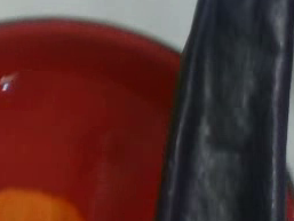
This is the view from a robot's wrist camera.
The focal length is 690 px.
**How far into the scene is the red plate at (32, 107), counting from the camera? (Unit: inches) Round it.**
It's roughly 13 in from the lens.

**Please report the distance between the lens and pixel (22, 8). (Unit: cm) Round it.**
The depth is 37 cm.

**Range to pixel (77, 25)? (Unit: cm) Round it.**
Approximately 33 cm.

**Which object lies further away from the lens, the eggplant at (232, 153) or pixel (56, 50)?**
I think pixel (56, 50).

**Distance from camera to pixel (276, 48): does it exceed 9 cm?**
Yes.

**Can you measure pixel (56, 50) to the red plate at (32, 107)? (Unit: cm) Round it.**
Estimated: 3 cm.

